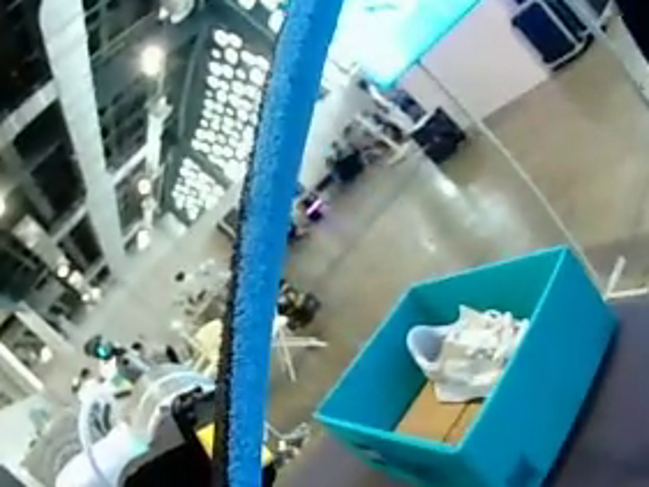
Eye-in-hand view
From this vantage point, how far off is point (x=91, y=116)? A rough figure will do. about 6.3 m
From the camera's viewpoint, is point (x=102, y=95) closer in than point (x=534, y=178)? no
Point (x=409, y=458) or point (x=100, y=169), farther from camera? point (x=100, y=169)
need distance point (x=54, y=132) to point (x=100, y=169)
A rough figure will do. about 0.9 m
What distance is point (x=54, y=132) from the camera at? A rough figure will do. about 6.2 m
distance from camera to point (x=407, y=86)? A rough figure will do. about 6.2 m
